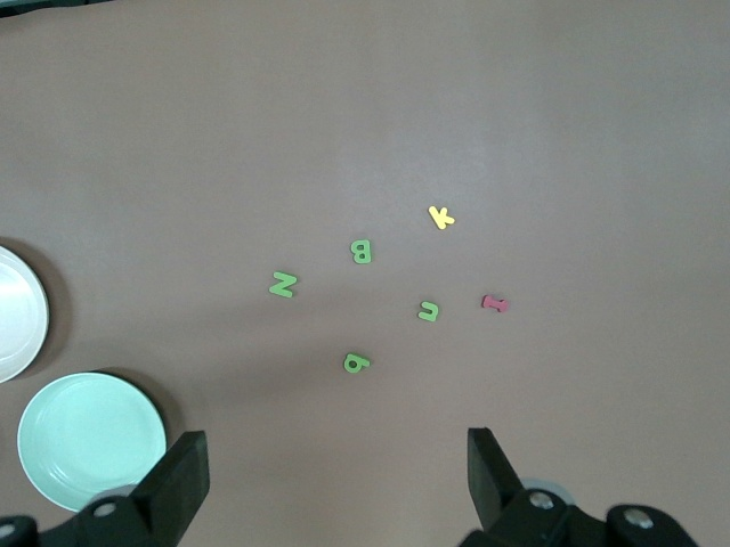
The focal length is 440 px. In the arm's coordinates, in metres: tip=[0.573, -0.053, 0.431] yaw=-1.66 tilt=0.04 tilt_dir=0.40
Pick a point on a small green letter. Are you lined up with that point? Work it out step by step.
Small green letter: pixel (361, 247)
Going straight down, the gripper lands at: (363, 294)
Error right in the picture ~ -0.002 m
Error up in the picture ~ 0.063 m
Picture right, in the arm's axes = (cos(yaw), sin(yaw)) = (cos(-1.66), sin(-1.66)) = (-0.089, -0.996)
Picture up, in the arm's axes = (-sin(yaw), cos(yaw)) = (0.996, -0.089)
Move = error right * picture right + error up * picture up = -0.002 * (-0.089, -0.996) + 0.063 * (0.996, -0.089) = (0.063, -0.004) m
Goal = tip + move = (0.573, -0.053) + (0.063, -0.004) = (0.636, -0.057) m
Length of the move = sqrt(0.063**2 + (-0.004)**2) = 0.063 m
Lined up (within 0.02 m)? 0.063 >= 0.02, so no
